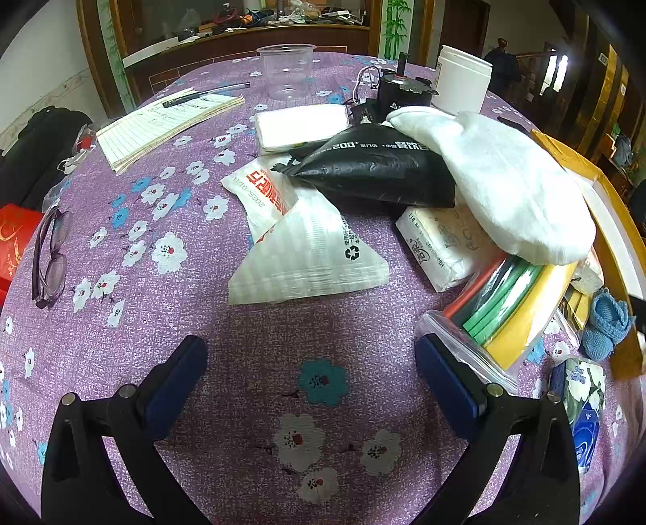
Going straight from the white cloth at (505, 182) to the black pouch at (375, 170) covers sixty-one millimetres.
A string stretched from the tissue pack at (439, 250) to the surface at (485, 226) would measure thirty-three millimetres.
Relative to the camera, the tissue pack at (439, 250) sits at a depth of one hundred fifteen millimetres.
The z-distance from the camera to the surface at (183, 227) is one hundred fifty-one millimetres.
